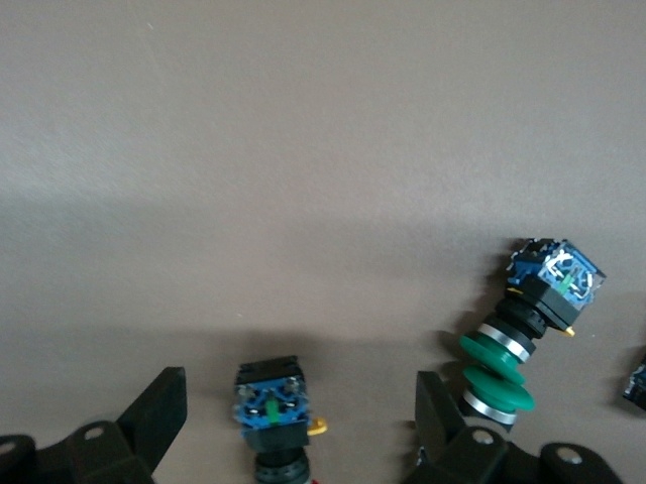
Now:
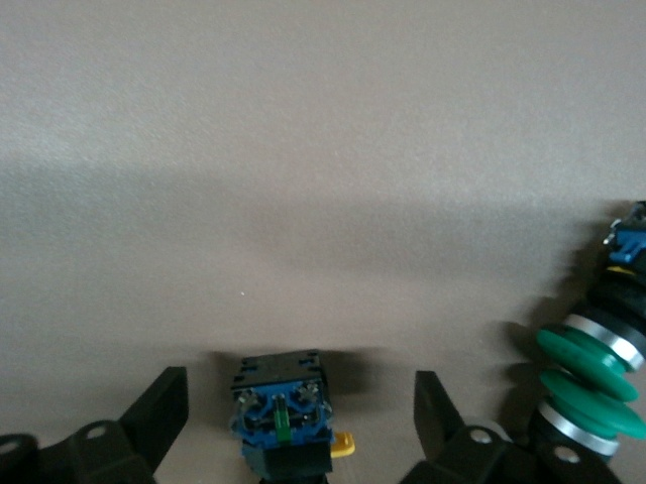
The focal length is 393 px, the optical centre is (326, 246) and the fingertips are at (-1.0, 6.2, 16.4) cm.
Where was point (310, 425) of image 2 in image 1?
[292, 410]
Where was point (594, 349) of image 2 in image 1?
[495, 349]
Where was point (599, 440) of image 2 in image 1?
[502, 414]
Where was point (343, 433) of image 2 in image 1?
[317, 416]
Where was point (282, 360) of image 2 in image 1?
[271, 364]
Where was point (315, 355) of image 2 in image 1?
[295, 358]
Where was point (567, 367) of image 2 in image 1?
[483, 363]
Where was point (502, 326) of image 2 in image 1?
[435, 333]
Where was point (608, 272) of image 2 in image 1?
[507, 292]
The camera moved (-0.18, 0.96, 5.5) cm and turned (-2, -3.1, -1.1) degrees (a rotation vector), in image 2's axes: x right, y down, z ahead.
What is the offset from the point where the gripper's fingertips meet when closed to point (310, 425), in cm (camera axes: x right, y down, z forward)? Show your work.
Same point in image 1: (292, 410)
Lens distortion: small
Corrected for the turn = (292, 410) rotated by (2, 3.1, 1.1) degrees = (311, 393)
Shift in y = 393 - 425 = -32 px
Pixels from centre = 393 - 246 = 147 px
Depth = (focal length × move down - pixels from centre × move ahead) / shift = (393 × 0.96 - 147 × 5.5) / (-32) = (377.28 - 808.5) / (-32) = -431.22 / (-32) = 13.5 cm
Right of the camera = (x - centre x) × depth / focal length = (310 - 326) × 13.5 / 393 = -0.5 cm
Down from the camera = (y - centre y) × depth / focal length = (425 - 246) × 13.5 / 393 = 6.1 cm
From the fingertips = (right, down, depth) - fingertips = (-0.5, 6.1, 13.5) - (-1.0, 6.2, 16.4) = (0.5, -0.1, -2.9) cm
Would the fingertips close on that exact spot? maybe
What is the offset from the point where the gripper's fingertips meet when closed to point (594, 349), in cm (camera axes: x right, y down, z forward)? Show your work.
Same point in image 1: (495, 349)
Lens distortion: small
Corrected for the turn = (495, 349) rotated by (2, 3.1, 1.1) degrees = (517, 340)
Shift in x = 517 - 594 = -77 px
Pixels from centre = 517 - 326 = 191 px
Depth = (focal length × move right - pixels from centre × move ahead) / shift = (393 × (-0.18) - 191 × 5.5) / (-77) = (-70.74 - 1050.5) / (-77) = -1121.24 / (-77) = 14.6 cm
Right of the camera ≈ 10.1 cm
Down from the camera ≈ 3.9 cm
From the fingertips = (right, down, depth) - fingertips = (10.1, 3.9, 14.6) - (-1.0, 6.2, 16.4) = (11.1, -2.3, -1.8) cm
Would the fingertips close on that exact spot? no
